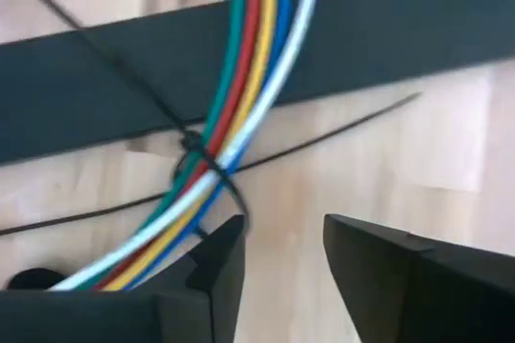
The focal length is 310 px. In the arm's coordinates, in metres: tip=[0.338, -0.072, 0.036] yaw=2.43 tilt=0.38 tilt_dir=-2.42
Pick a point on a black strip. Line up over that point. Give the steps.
Black strip: at (40, 103)
Going straight down, the gripper lands at: (271, 213)
Error right in the picture ≈ -0.107 m
Error up in the picture ≈ 0.050 m
Picture right, in the arm's axes = (cos(yaw), sin(yaw)) = (cos(2.43), sin(2.43)) = (-0.757, 0.653)
Picture up, in the arm's axes = (-sin(yaw), cos(yaw)) = (-0.653, -0.757)
Move = error right × picture right + error up × picture up = -0.107 × (-0.757, 0.653) + 0.050 × (-0.653, -0.757) = (0.048, -0.108) m
Goal = tip + move = (0.338, -0.072) + (0.048, -0.108) = (0.386, -0.180) m
Length of the move = √(0.048² + (-0.108)²) = 0.118 m
Already lined up (within 0.02 m)? 0.118 ≥ 0.02, so no
